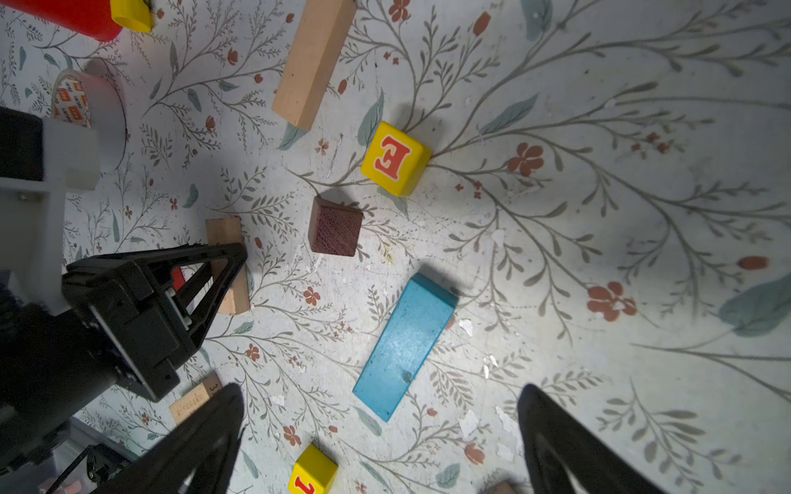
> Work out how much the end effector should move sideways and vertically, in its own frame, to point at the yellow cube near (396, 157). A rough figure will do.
right: 1 cm; up: 6 cm
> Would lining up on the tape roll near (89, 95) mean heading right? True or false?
false
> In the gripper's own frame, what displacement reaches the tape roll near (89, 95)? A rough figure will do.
left: 27 cm; up: 9 cm; forward: 23 cm
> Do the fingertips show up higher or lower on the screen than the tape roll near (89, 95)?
lower
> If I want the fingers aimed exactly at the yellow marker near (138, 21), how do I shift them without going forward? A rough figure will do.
left: 20 cm; up: 14 cm
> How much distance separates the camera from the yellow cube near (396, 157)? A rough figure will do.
15 cm
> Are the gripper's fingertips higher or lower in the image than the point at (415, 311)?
lower
